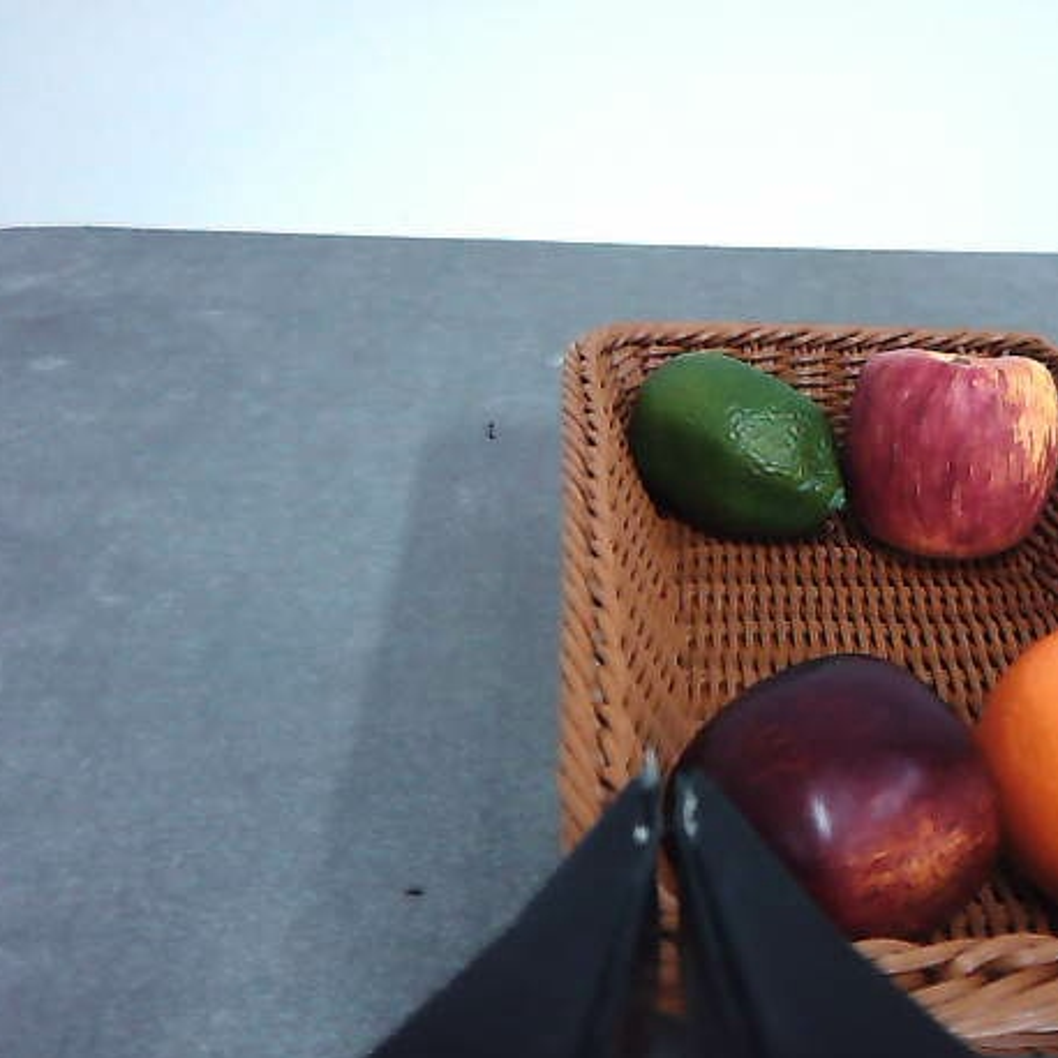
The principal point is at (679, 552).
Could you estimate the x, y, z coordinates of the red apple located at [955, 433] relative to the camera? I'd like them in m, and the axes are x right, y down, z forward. (0.087, -0.038, 0.331)
